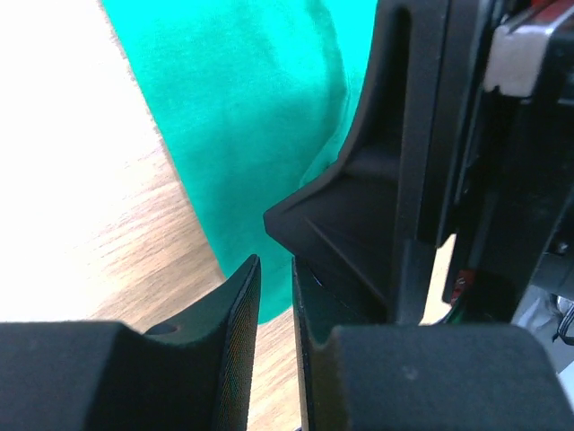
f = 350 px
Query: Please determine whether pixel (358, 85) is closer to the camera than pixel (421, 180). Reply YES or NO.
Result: NO
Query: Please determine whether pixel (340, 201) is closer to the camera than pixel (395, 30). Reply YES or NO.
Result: NO
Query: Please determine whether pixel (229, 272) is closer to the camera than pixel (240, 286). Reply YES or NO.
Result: NO
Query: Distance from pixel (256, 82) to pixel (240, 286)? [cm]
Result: Pixel (240, 286) and pixel (256, 82) sit about 11.2 cm from each other.
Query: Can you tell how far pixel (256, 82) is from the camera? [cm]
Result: Pixel (256, 82) sits 17.4 cm from the camera.
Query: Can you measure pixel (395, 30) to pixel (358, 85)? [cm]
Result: Measured point to point, pixel (395, 30) and pixel (358, 85) are 14.2 cm apart.
